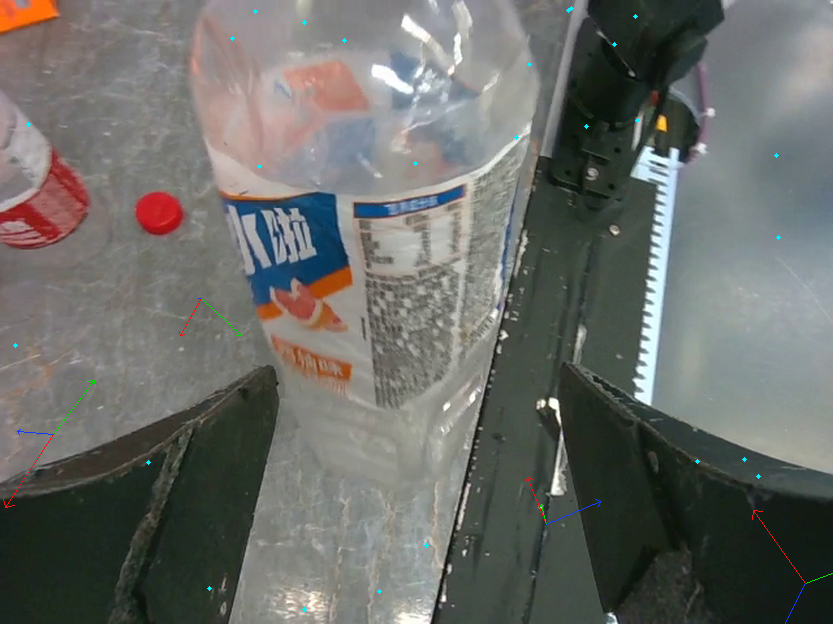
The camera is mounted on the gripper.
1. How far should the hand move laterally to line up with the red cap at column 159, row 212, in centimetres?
Something like 19.4 centimetres to the left.
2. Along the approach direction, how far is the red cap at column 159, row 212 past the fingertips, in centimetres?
Looks like 22.0 centimetres.
